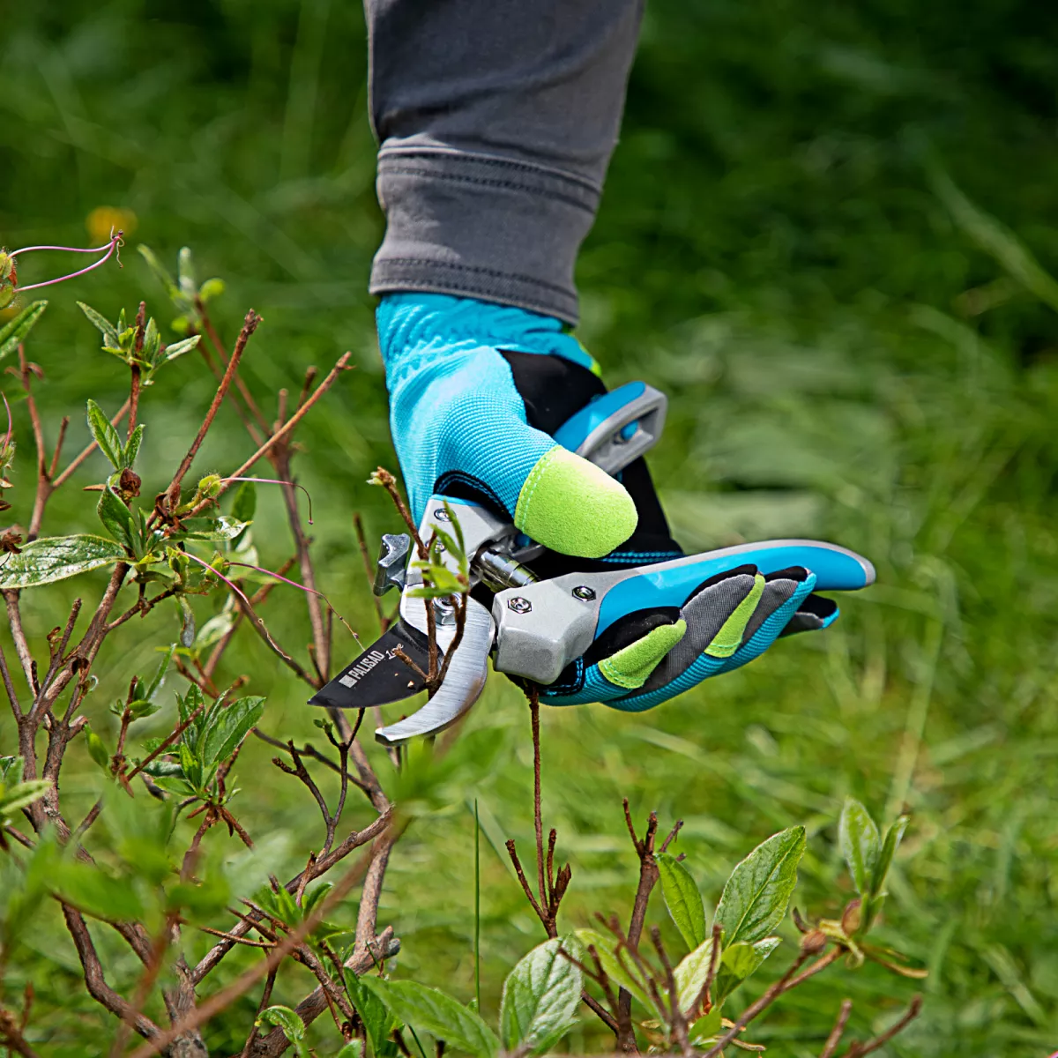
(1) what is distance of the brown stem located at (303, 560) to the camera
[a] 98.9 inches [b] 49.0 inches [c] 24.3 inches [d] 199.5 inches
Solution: [c] 24.3 inches
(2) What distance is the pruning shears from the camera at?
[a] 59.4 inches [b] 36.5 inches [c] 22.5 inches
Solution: [c] 22.5 inches
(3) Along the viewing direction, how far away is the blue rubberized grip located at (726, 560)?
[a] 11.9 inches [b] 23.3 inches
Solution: [b] 23.3 inches
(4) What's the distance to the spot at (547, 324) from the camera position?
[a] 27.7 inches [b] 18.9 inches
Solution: [a] 27.7 inches
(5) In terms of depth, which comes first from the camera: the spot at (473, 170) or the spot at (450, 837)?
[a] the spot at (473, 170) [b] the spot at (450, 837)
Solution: [a] the spot at (473, 170)
